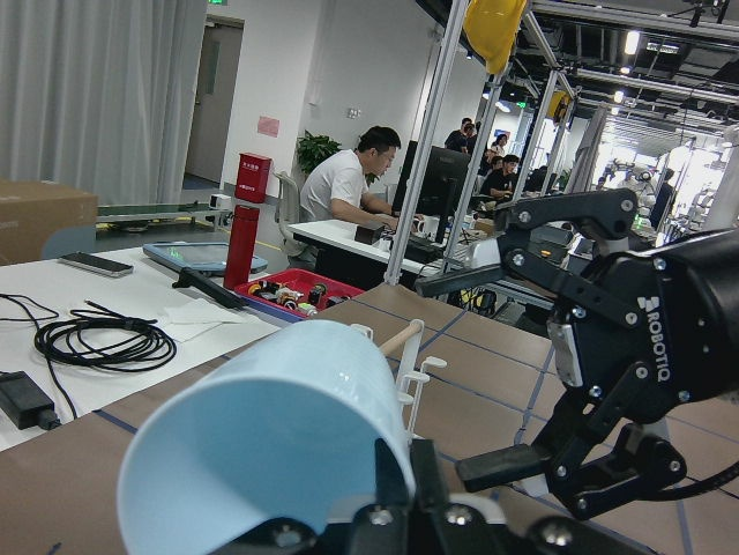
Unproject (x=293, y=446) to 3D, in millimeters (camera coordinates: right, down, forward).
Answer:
(-30, 64, 201)

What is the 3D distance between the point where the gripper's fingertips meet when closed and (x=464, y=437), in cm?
67.8

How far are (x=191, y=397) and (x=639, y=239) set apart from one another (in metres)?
0.207

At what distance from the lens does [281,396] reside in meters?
0.203

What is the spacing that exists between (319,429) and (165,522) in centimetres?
6.2

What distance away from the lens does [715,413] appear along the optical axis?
1.110m

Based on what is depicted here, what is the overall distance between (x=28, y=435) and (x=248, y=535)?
2.455 ft

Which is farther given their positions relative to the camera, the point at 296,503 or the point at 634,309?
the point at 634,309

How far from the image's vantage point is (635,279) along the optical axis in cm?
22.7

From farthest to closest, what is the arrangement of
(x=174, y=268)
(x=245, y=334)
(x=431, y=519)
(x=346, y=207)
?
(x=346, y=207) → (x=174, y=268) → (x=245, y=334) → (x=431, y=519)

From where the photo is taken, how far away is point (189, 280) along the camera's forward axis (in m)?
1.307

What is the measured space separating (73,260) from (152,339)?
44.4cm

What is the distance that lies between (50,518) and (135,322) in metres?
0.594

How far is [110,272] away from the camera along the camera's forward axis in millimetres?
1281

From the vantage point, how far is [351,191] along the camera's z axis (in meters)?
2.673

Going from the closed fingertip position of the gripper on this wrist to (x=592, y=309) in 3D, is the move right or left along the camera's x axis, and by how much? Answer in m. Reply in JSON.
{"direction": "right", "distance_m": 0.078}

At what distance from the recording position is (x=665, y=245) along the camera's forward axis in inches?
9.30

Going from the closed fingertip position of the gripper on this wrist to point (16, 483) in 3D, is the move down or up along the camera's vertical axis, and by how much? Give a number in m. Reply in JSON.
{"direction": "down", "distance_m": 0.147}

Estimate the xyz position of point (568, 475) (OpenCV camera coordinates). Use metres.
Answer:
(0.083, 0.085, 0.228)

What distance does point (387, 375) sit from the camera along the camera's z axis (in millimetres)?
187

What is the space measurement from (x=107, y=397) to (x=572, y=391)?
783mm

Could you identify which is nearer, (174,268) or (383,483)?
(383,483)

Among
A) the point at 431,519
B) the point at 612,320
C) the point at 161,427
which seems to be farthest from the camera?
the point at 612,320

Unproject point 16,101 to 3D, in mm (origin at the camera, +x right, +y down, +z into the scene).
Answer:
(-2153, -1055, 3195)

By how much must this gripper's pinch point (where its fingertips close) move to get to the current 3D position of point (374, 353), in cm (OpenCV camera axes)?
(-1.2, -3.1, 3.2)

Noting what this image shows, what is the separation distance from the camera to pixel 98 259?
134.2 centimetres

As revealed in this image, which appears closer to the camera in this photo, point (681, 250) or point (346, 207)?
point (681, 250)
